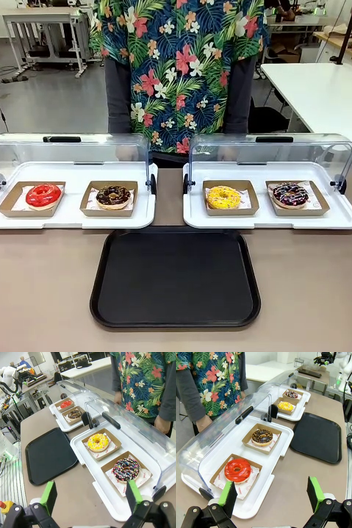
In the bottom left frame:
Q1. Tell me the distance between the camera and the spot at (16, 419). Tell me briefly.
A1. Maybe 2.386 metres.

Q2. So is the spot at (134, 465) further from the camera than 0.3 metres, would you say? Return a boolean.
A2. true

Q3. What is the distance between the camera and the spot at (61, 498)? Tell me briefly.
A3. Approximately 0.461 metres.

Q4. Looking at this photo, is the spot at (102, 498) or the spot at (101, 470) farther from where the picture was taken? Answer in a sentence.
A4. The spot at (101, 470) is farther.

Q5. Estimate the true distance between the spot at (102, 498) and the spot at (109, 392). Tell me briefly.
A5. About 2.815 metres.

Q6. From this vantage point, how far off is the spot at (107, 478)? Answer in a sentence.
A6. The depth is 0.466 metres.

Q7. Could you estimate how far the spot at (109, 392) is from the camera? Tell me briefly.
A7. Estimated at 2.867 metres.

